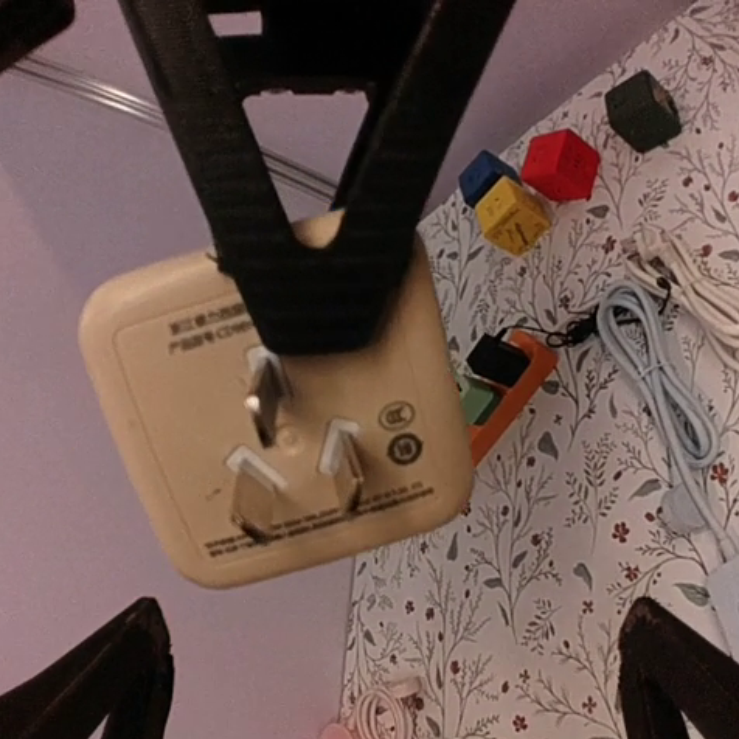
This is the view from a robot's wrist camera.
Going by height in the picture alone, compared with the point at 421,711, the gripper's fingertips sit higher.
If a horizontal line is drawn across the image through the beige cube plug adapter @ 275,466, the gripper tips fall below it.
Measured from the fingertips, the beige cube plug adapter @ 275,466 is 43 millimeters away.
